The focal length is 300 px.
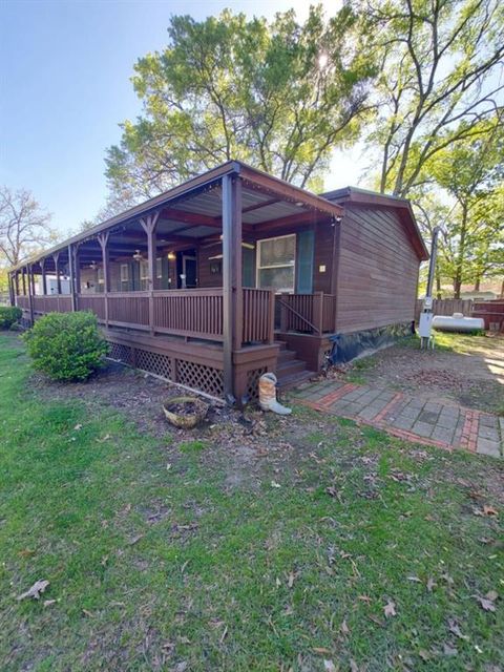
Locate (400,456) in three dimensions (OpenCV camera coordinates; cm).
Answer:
(159, 129, 324)

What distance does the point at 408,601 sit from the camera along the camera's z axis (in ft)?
5.59

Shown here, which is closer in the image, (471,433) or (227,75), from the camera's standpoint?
(471,433)

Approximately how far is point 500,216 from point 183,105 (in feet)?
57.3

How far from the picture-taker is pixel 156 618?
5.26 ft

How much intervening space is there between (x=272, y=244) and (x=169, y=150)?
376 inches

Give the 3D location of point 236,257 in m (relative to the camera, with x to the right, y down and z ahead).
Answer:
(-0.21, -1.06, 4.10)

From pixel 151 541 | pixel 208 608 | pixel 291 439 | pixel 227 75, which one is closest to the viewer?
pixel 208 608

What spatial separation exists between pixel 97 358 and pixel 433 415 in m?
5.86

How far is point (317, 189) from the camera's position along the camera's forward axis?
57.2 ft

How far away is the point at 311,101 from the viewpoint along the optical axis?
42.4 feet

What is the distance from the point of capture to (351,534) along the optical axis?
7.14ft

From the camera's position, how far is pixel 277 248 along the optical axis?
770 centimetres

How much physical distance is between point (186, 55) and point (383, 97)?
360 inches

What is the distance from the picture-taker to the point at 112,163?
1365cm

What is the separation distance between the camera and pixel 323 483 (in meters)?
2.77

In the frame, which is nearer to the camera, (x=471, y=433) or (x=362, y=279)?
(x=471, y=433)

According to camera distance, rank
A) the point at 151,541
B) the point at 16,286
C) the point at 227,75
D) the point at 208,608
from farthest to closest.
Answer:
the point at 16,286 → the point at 227,75 → the point at 151,541 → the point at 208,608

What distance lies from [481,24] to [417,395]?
651 inches

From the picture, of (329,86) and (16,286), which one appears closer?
(329,86)

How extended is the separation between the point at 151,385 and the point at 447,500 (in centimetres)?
467

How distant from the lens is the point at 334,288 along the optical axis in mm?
6617

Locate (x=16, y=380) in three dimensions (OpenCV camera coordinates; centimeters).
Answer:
(-460, 87, 590)
